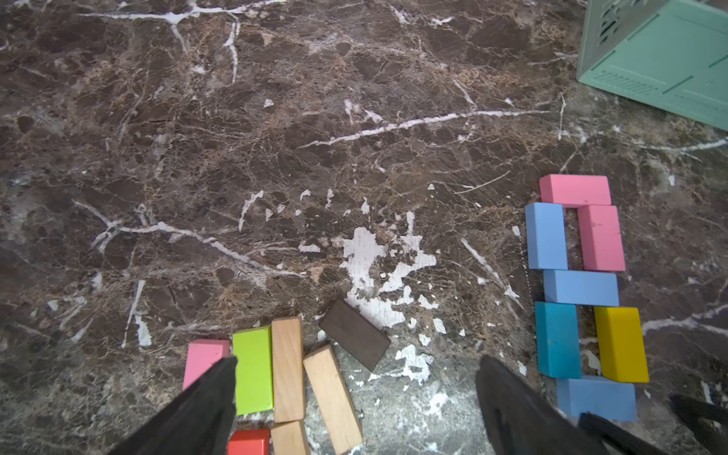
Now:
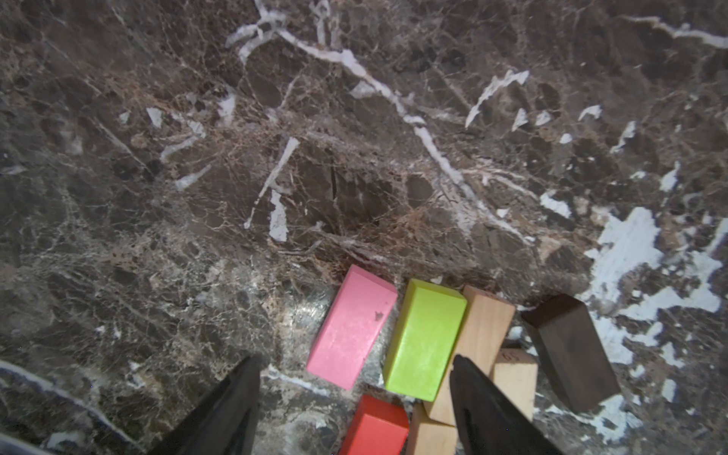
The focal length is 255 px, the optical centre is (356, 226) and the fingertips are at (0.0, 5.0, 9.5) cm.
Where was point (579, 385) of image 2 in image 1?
[361, 350]
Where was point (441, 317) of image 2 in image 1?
[255, 347]
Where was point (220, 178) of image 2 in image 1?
[100, 323]
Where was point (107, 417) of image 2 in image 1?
out of view
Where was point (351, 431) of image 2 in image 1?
out of view
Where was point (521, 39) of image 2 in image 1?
[252, 177]
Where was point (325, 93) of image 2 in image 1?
[154, 248]
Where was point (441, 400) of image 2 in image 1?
[278, 405]
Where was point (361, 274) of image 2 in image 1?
[197, 342]
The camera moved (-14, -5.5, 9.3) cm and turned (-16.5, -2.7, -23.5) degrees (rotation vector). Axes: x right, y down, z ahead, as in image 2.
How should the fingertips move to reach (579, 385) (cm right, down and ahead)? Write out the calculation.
Same point in image 1: (361, 350)
Lens distortion: small
Without the rotation = (361, 350) rotated by (16.5, 2.7, 23.5) degrees = (340, 265)
Parallax in x = 340 - 579 = -239 px
Pixels from centre = 340 - 356 = -16 px
Depth = (focal length * move right - pixels from centre * move ahead) / parallax = (255 * (-14) - (-16) * 9.3) / (-239) = (-3570 - (-148.8)) / (-239) = -3421.2 / (-239) = 14.3 cm
Right of the camera: about 12.6 cm
Down from the camera: about 8.4 cm
From the fingertips = (right, down, depth) - fingertips = (12.6, 8.4, 14.3) - (0.0, 5.0, 9.5) = (12.6, 3.4, 4.8) cm
Between the fingers? no
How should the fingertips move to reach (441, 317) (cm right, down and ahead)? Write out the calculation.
Same point in image 1: (255, 347)
Lens distortion: small
Without the rotation = (255, 347) rotated by (16.5, 2.7, 23.5) degrees = (252, 224)
Parallax in x = 252 - 441 = -189 px
Pixels from centre = 252 - 356 = -104 px
Depth = (focal length * move right - pixels from centre * move ahead) / parallax = (255 * (-14) - (-104) * 9.3) / (-189) = (-3570 - (-967.2)) / (-189) = -2602.8 / (-189) = 13.8 cm
Right of the camera: about 4.6 cm
Down from the camera: about 4.6 cm
From the fingertips = (right, down, depth) - fingertips = (4.6, 4.6, 13.8) - (0.0, 5.0, 9.5) = (4.6, -0.4, 4.3) cm
Between the fingers? no
